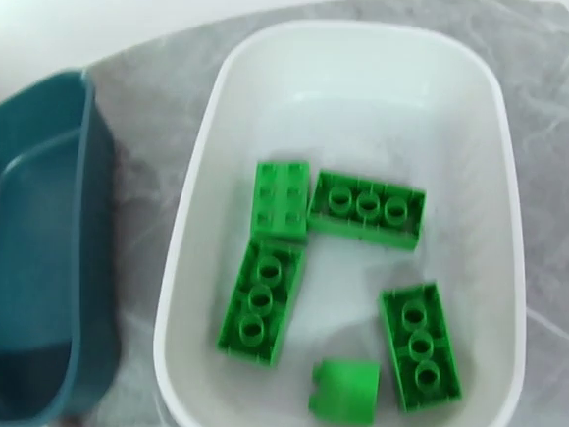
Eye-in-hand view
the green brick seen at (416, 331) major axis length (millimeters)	62
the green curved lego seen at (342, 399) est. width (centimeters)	3
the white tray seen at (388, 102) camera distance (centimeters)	27
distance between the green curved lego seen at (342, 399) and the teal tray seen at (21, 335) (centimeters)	23
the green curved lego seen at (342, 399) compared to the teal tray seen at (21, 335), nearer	green curved lego
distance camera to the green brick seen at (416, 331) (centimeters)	21
